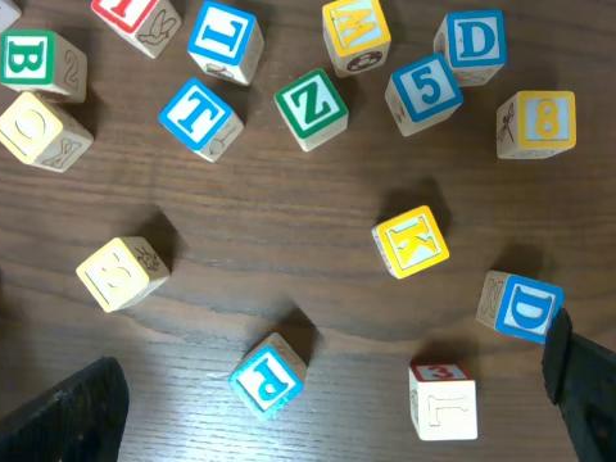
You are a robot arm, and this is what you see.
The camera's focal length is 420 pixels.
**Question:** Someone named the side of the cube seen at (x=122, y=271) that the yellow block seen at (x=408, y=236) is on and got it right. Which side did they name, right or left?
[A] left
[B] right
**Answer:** B

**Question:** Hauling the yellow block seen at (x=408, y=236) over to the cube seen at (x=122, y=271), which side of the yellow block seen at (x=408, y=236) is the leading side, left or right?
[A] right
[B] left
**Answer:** B

